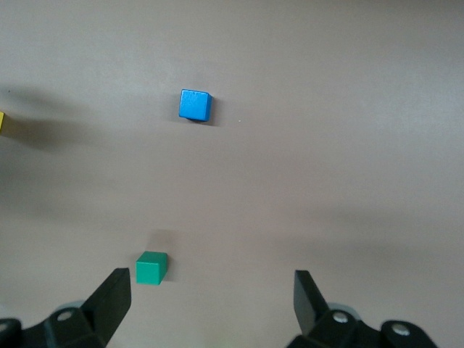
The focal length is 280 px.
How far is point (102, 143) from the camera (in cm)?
57.4
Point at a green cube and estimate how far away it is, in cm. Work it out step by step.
Pixel: (152, 264)
Edge pixels: (151, 251), (151, 284)
Apparent span = 284 - 251 = 33 px
Real span ≈ 6.7 cm
Distance from the camera = focal length · real span / apparent span = 280 · 6.7 / 33 = 56.8 cm
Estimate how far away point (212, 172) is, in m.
0.573
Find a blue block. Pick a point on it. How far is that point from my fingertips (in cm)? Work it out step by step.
Where the fingertips would meet: pixel (215, 277), depth ≈ 16.4 cm
Blue block: pixel (196, 101), depth ≈ 50.3 cm
Forward = object depth - fingertip depth = 50.3 - 16.4 = 33.9 cm
Right of the fingertips ≈ -5.7 cm
Down from the fingertips ≈ -19.1 cm
Straight-line distance = √(forward² + right² + down²) = √(33.9² + (-5.7)² + (-19.1)²) = 39.3 cm
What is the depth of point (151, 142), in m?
0.569
